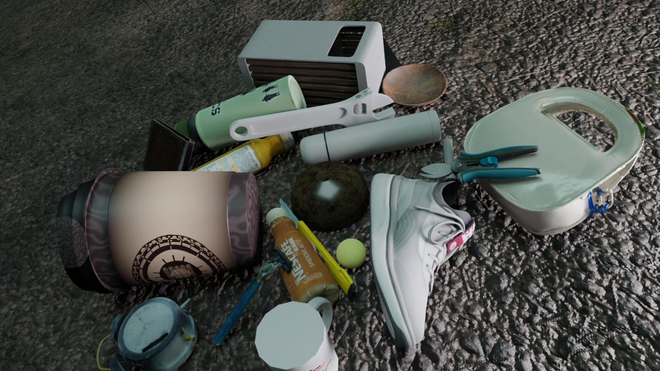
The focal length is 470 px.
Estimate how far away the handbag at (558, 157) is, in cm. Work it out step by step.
Edges: (463, 145), (643, 145)
Actual size across the view ≈ 24.2 cm
Size in the image = 643 - 463 = 180 px
Depth = focal length · actual size / size in the image = 470 · 24.2 / 180 = 63.2 cm
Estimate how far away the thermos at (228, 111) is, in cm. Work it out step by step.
Edges: (188, 138), (302, 93)
Actual size across the view ≈ 21.2 cm
Size in the image = √((302 - 188)² + (138 - 93)²) = 123 px
Depth = focal length · actual size / size in the image = 470 · 21.2 / 123 = 81.0 cm
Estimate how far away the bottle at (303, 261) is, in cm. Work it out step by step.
Edges: (273, 208), (332, 303)
Actual size across the view ≈ 15.0 cm
Size in the image = √((332 - 273)² + (303 - 208)²) = 112 px
Depth = focal length · actual size / size in the image = 470 · 15.0 / 112 = 62.9 cm
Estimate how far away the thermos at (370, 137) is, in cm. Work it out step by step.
Edges: (301, 152), (439, 125)
Actual size across the view ≈ 22.9 cm
Size in the image = √((439 - 301)² + (152 - 125)²) = 141 px
Depth = focal length · actual size / size in the image = 470 · 22.9 / 141 = 76.3 cm
